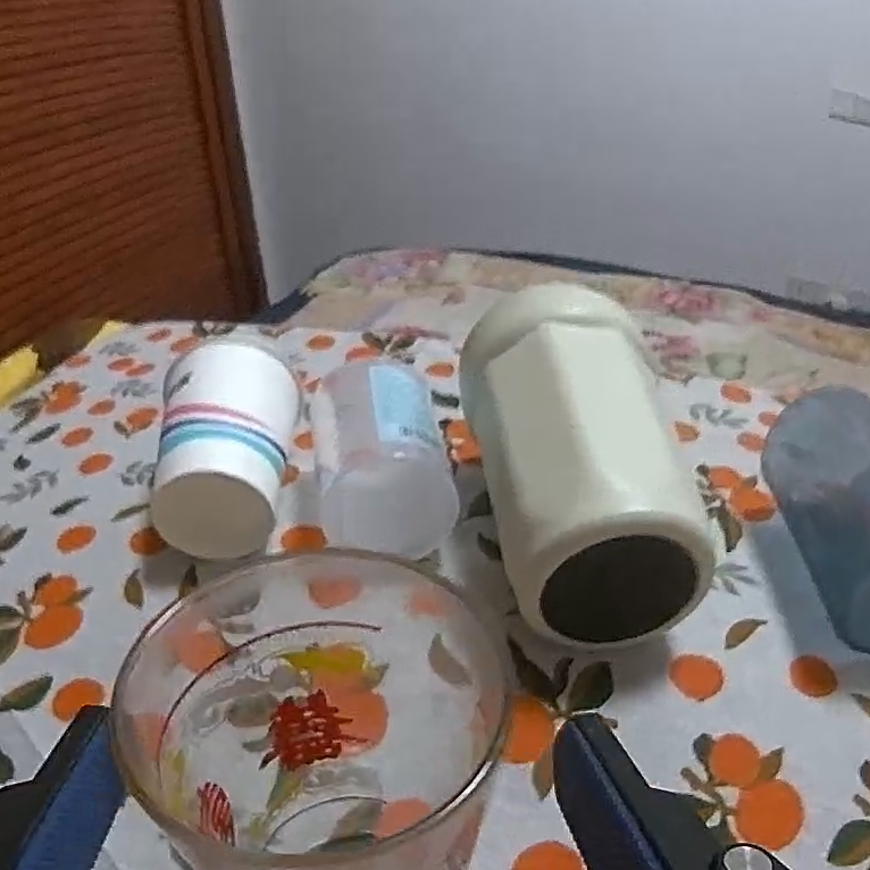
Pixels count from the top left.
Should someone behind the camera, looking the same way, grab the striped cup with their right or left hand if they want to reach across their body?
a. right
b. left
a
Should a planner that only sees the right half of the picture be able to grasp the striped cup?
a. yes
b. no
b
